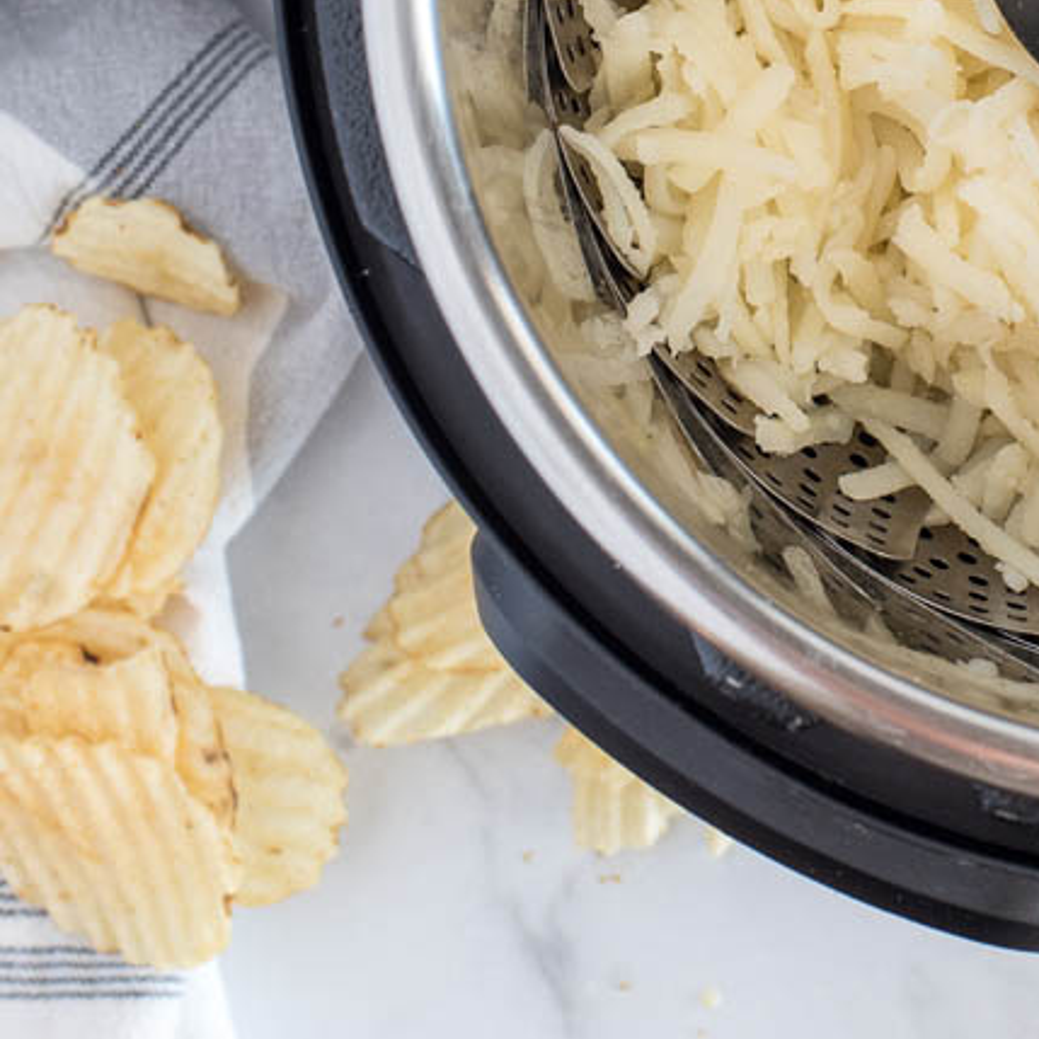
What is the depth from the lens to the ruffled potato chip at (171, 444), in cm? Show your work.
Opposite edges: (148, 324), (155, 618)
Real size parallel to the image plane: about 4.7 cm
Size in pixels = sqrt((155 - 148)^2 + (618 - 324)^2) = 294 px
Focal length: about 4570 px
Distance from the camera = focal length * real size / size in pixels = 4570 * 4.7 / 294 = 73.1 cm
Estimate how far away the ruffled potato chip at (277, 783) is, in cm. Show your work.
Opposite edges: (238, 689), (261, 908)
Real size parallel to the image plane: about 3.5 cm
Size in pixels = sqrt((261 - 238)^2 + (908 - 689)^2) = 220 px
Distance from the camera = focal length * real size / size in pixels = 4570 * 3.5 / 220 = 72.7 cm
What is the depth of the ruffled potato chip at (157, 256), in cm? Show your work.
Opposite edges: (54, 225), (241, 297)
Real size parallel to the image plane: about 3.2 cm
Size in pixels = sqrt((241 - 54)^2 + (297 - 225)^2) = 200 px
Distance from the camera = focal length * real size / size in pixels = 4570 * 3.2 / 200 = 73.1 cm
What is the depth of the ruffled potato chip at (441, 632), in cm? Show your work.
Opposite edges: (446, 504), (536, 720)
Real size parallel to the image plane: about 3.7 cm
Size in pixels = sqrt((536 - 446)^2 + (720 - 504)^2) = 234 px
Distance from the camera = focal length * real size / size in pixels = 4570 * 3.7 / 234 = 72.3 cm
